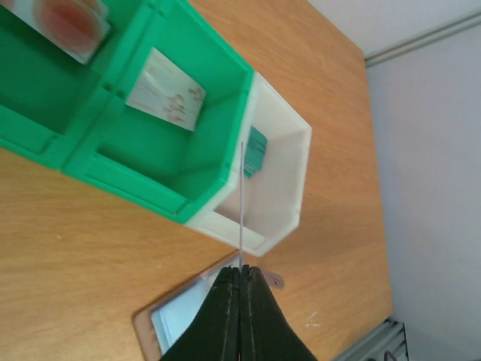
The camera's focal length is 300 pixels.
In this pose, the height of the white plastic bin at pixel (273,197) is 8 centimeters.
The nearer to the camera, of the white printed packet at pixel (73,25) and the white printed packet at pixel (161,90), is the white printed packet at pixel (73,25).
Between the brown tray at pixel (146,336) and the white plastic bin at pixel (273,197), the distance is 21 centimeters.
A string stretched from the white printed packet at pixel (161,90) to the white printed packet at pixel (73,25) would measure 9 centimeters.
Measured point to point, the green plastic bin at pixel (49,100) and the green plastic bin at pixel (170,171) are 13 centimeters apart.
